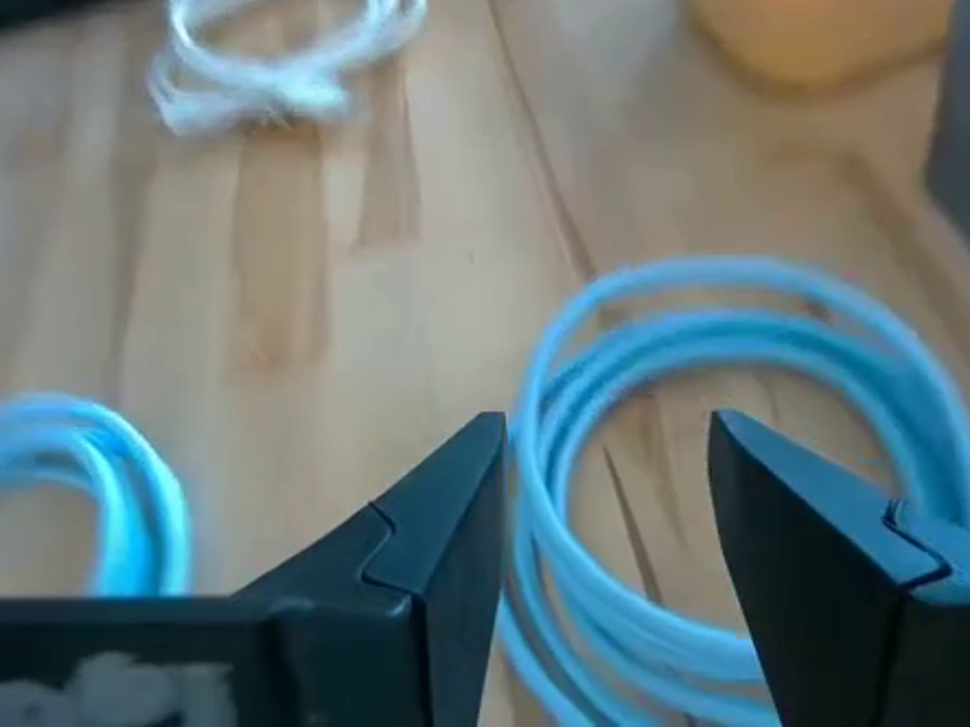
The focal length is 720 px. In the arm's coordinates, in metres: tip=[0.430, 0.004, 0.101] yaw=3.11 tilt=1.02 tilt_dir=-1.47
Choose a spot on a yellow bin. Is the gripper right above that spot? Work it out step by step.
Yellow bin: pixel (820, 7)
Spot straight below the gripper: (674, 615)
Offset right in the image: about 0.077 m
Offset up in the image: about 0.208 m
Image right, in the arm's axes = (cos(yaw), sin(yaw)) = (cos(3.11), sin(3.11)) = (-1.000, 0.032)
Image up, in the arm's axes = (-sin(yaw), cos(yaw)) = (-0.032, -1.000)
Move = offset right * image right + offset up * image up = 0.077 * (-1.000, 0.032) + 0.208 * (-0.032, -1.000) = (-0.084, -0.206) m
New position = tip + move = (0.430, 0.004) + (-0.084, -0.206) = (0.346, -0.202) m
Length of the move = sqrt((-0.084)^2 + (-0.206)^2) = 0.222 m
Lined up (within 0.02 m)? 0.222 >= 0.02, so no
